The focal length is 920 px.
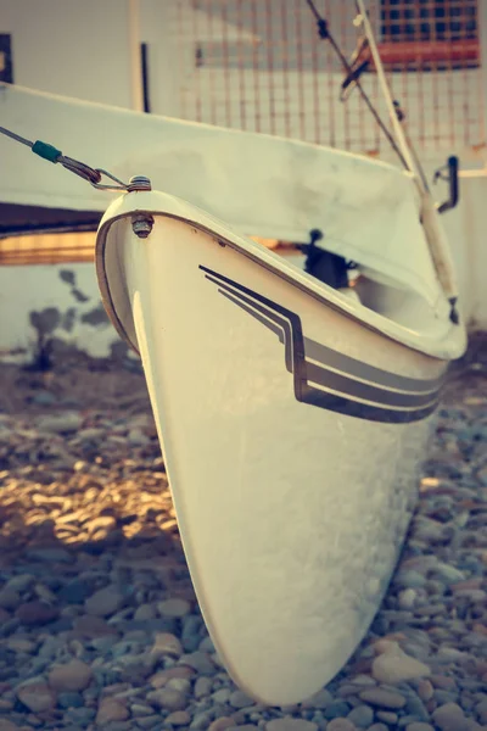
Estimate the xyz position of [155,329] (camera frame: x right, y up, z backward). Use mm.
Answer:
(-204, 83, -2117)

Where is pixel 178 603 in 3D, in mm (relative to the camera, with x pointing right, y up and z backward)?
(-228, -832, -3209)

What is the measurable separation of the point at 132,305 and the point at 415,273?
142 cm

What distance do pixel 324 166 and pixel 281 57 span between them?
460 centimetres

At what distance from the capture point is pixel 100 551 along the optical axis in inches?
150

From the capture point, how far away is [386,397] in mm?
2738

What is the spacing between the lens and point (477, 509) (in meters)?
4.17

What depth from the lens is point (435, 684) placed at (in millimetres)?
2590

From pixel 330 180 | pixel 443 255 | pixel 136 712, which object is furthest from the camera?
pixel 443 255

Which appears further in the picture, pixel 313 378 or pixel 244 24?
pixel 244 24

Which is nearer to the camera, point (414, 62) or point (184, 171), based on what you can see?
point (184, 171)

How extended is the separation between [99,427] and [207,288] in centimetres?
397

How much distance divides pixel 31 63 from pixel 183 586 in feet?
17.7

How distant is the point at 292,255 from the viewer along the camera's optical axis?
6.87 meters

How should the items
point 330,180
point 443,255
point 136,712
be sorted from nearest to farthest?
point 136,712, point 330,180, point 443,255

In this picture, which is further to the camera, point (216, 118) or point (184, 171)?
point (216, 118)

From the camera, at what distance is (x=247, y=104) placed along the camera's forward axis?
23.8 ft

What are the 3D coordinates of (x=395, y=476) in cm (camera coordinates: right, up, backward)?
(49, -36, -298)

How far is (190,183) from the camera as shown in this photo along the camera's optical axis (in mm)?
2906

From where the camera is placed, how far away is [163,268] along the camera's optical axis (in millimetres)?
2086

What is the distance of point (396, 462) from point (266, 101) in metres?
4.92

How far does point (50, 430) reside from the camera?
19.4ft

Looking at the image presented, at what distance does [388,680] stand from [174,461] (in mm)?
1005
